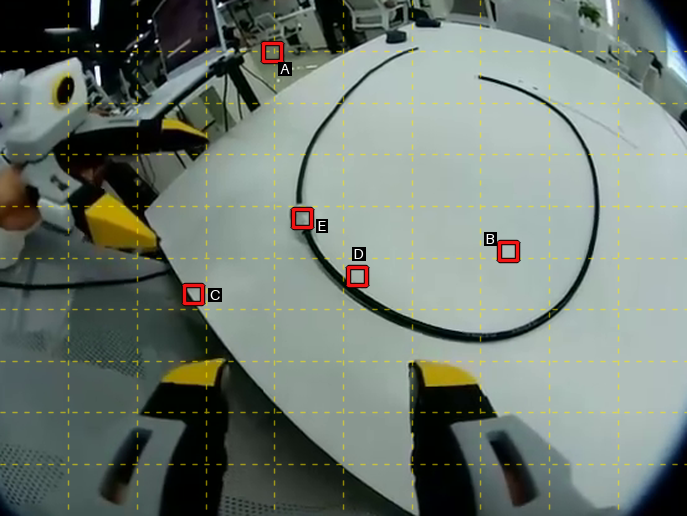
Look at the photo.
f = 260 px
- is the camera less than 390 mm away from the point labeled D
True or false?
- True
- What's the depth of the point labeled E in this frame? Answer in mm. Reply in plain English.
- The distance between the lens and the point labeled E is 249 mm.
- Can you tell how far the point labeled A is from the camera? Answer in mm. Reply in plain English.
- The point labeled A has a depth from the camera of 3523 mm.
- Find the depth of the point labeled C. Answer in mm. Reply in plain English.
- Looking through the camera, the point labeled C is about 257 mm away.
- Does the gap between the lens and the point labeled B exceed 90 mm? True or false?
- True
